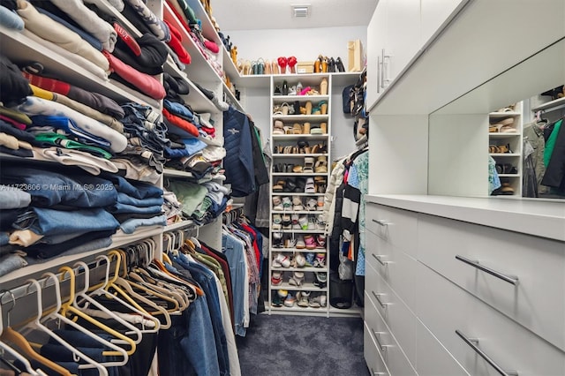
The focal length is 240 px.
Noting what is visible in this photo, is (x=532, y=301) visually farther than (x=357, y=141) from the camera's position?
No

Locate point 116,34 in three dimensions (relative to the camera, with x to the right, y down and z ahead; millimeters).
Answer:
(-445, -409, 654)

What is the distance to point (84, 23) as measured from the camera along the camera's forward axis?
1.89 feet

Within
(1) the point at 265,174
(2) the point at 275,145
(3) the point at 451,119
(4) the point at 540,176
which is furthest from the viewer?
(2) the point at 275,145

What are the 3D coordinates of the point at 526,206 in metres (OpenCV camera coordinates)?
(0.68, 0.05, 0.68)

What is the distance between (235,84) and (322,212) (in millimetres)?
1590

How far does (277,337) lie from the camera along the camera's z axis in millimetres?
1925

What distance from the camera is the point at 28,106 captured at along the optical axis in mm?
465

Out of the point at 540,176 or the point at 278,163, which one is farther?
the point at 278,163

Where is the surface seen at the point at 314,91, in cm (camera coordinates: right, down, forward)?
(32, -96, 243)

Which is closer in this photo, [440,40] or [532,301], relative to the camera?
[532,301]

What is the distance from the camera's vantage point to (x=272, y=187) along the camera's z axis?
2387 mm

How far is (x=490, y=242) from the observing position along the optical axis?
558 mm

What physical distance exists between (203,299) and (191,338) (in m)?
0.13

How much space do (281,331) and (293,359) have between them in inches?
14.2

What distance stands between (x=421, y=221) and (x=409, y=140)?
85 cm

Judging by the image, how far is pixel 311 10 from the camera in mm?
2285

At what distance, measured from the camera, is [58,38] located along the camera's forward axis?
517mm

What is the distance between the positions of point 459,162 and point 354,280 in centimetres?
125

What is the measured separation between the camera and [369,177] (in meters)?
1.54

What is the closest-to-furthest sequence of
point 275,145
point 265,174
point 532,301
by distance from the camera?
1. point 532,301
2. point 265,174
3. point 275,145

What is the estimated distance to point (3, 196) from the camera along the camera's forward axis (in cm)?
39

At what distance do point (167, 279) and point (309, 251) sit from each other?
1627 mm
